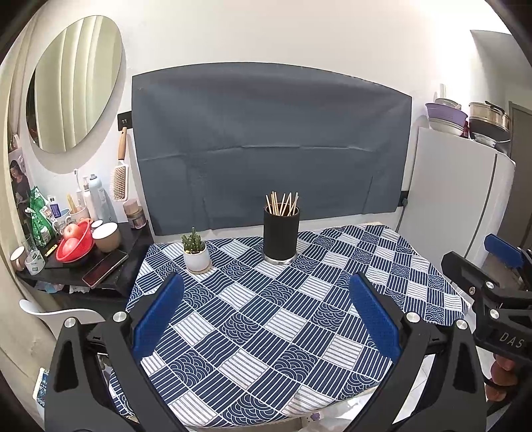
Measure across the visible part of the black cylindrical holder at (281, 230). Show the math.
Actual span ≈ 10.0 cm
Edges: (263, 235), (297, 235)
Span in the image = 297 - 263 = 34 px
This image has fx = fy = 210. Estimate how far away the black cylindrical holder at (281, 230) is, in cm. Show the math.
Depth = focal length * actual span / span in the image = 210 * 10.0 / 34 = 61.8 cm
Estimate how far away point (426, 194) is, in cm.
78.5
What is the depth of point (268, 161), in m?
0.71
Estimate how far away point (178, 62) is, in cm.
48.9
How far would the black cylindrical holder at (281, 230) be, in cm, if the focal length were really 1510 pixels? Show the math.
Depth = focal length * actual span / span in the image = 1510 * 10.0 / 34 = 444.1 cm
